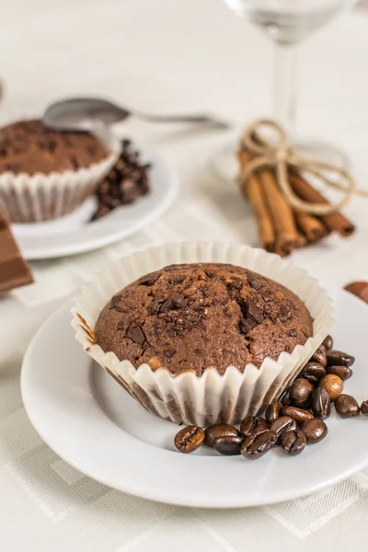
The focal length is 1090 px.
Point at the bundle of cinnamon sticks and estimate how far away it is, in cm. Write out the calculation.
Position in the image: (285, 216)
Opposite edges: (237, 156), (346, 236)
Span in the image = √((346 − 237)² + (236 − 156)²) = 135 px
Physical span ≈ 5.8 cm
Distance from the camera = focal length × physical span / span in the image = 1090 × 5.8 / 135 = 46.8 cm
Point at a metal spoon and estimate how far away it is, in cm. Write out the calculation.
Position in the image: (109, 114)
Opposite edges: (44, 112), (228, 123)
Span in the image = √((228 − 44)² + (123 − 112)²) = 184 px
Physical span ≈ 8.8 cm
Distance from the camera = focal length × physical span / span in the image = 1090 × 8.8 / 184 = 52.1 cm
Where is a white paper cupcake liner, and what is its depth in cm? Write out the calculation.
Position in the image: (210, 385)
Opposite edges: (74, 327), (318, 344)
Span in the image = √((318 − 74)² + (344 − 327)²) = 245 px
Physical span ≈ 8.1 cm
Distance from the camera = focal length × physical span / span in the image = 1090 × 8.1 / 245 = 36.0 cm
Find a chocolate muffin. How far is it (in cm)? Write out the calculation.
Position in the image: (201, 318)
Opposite edges: (97, 322), (310, 316)
Span in the image = √((310 − 97)² + (322 − 316)²) = 213 px
Physical span ≈ 7.1 cm
Distance from the camera = focal length × physical span / span in the image = 1090 × 7.1 / 213 = 36.3 cm
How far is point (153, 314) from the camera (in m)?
0.36
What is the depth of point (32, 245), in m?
0.46
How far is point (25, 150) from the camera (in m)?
0.48
